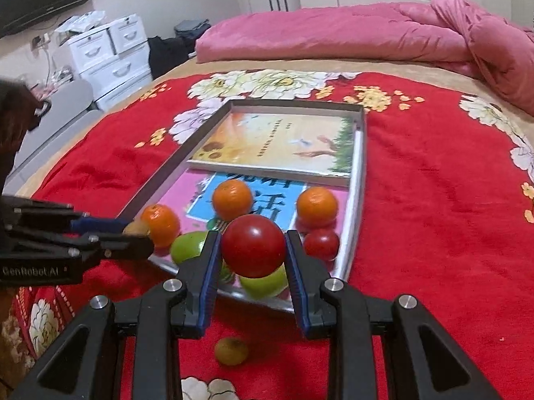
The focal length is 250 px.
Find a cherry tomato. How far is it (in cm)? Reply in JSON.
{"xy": [253, 245], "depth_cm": 10.5}
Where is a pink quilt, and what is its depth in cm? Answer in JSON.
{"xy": [312, 35], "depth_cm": 63.6}
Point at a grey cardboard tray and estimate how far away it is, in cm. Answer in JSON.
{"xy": [161, 181], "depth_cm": 29.1}
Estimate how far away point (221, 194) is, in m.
0.234
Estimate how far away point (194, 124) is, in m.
0.418
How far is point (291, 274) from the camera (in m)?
0.093
